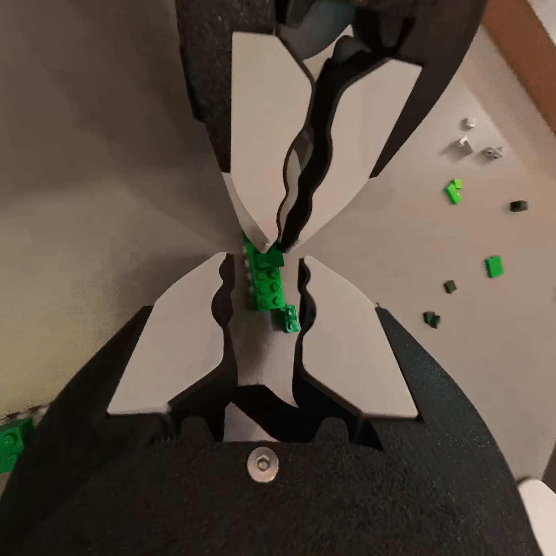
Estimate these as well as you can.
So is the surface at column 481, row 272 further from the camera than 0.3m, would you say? no
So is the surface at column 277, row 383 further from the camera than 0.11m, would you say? yes
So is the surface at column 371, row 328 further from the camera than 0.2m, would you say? no
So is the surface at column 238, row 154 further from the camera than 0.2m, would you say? no
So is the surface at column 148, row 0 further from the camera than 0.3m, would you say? no
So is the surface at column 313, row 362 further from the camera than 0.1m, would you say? no
